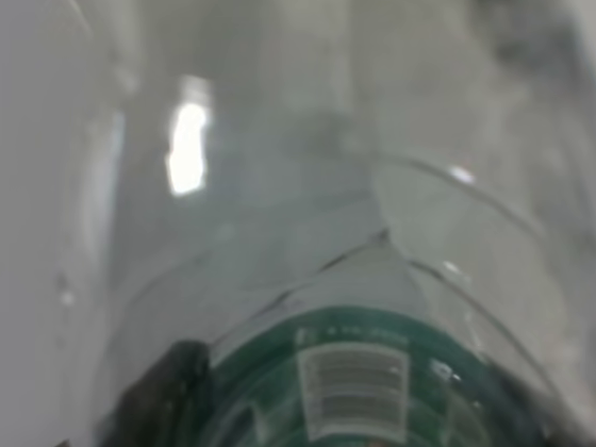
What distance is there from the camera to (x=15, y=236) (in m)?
0.243

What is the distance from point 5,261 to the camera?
0.243m

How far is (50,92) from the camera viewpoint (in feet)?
0.802

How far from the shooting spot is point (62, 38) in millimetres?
245

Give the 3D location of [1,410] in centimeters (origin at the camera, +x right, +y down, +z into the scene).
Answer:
(-11.0, 6.9, 24.4)

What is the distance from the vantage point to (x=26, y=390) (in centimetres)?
24.7

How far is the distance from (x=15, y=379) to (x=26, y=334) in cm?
1.7

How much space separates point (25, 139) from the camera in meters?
0.243

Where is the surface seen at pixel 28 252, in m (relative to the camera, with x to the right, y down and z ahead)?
(-0.101, 0.011, 0.245)

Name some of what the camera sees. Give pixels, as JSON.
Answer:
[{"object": "bottle", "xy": [350, 270]}]

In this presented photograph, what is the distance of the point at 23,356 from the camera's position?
24.8 cm

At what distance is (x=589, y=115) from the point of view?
0.796ft
